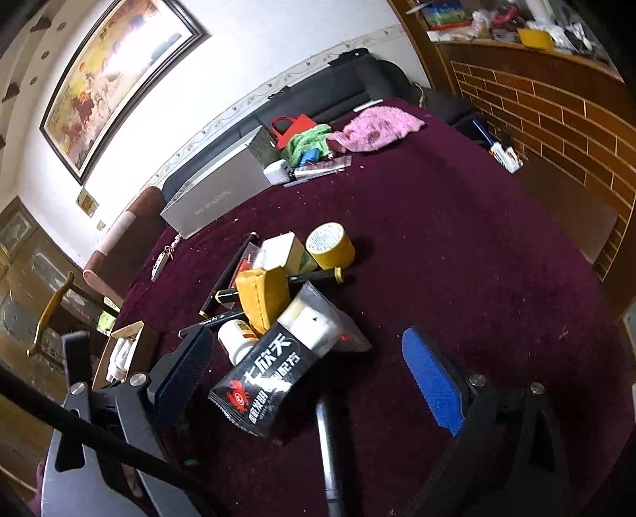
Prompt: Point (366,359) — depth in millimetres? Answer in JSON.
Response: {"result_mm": 167}

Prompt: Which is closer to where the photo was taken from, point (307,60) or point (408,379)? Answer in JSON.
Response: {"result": "point (408,379)"}

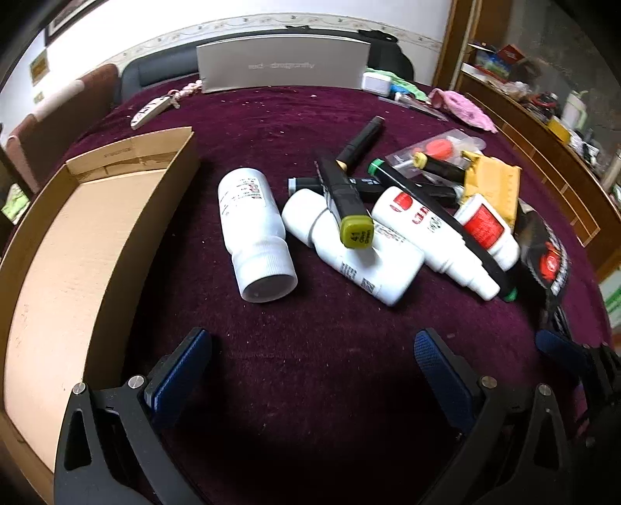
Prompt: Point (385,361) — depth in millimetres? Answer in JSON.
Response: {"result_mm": 110}

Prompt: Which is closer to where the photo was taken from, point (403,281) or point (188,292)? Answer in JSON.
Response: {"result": "point (403,281)"}

